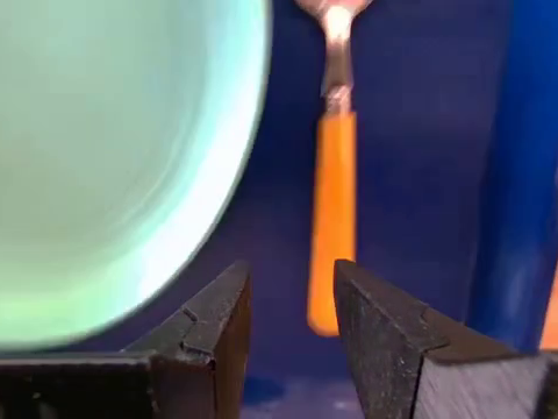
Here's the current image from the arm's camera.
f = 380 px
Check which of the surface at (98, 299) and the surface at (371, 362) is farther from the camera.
the surface at (98, 299)
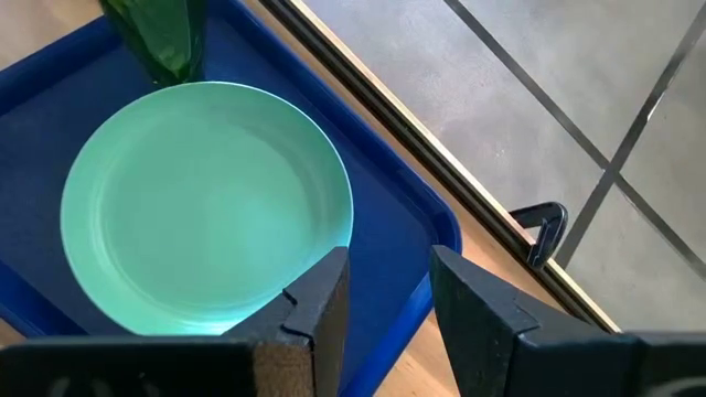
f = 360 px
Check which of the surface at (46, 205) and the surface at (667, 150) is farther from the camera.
the surface at (667, 150)
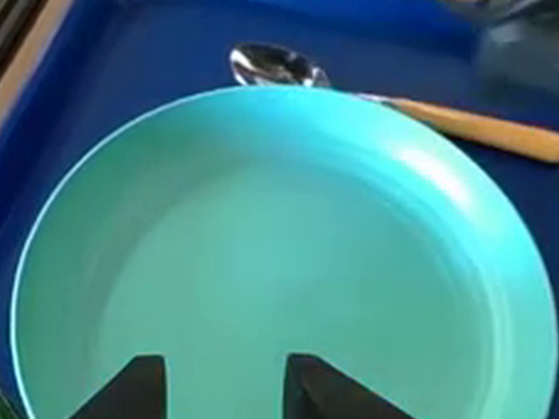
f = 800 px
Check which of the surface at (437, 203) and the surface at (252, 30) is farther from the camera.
the surface at (252, 30)
